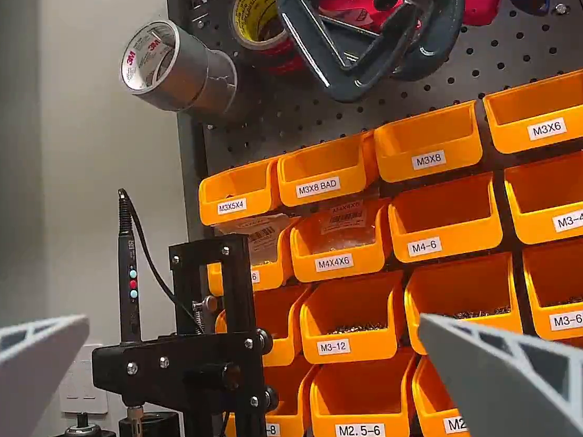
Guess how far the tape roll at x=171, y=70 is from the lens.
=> ~51.4 cm.
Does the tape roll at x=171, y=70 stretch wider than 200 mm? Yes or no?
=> No.
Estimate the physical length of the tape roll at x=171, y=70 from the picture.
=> ~16.0 cm.
